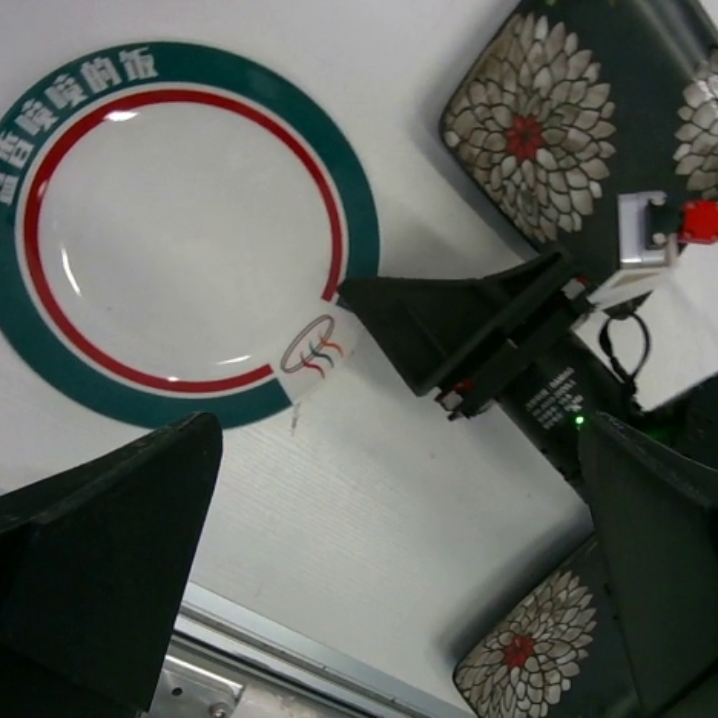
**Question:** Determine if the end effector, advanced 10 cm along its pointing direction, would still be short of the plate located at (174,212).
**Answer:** yes

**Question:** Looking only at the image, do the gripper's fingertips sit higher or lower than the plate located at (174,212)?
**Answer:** lower

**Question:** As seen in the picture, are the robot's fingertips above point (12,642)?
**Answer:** yes

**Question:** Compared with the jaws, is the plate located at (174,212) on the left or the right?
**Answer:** left

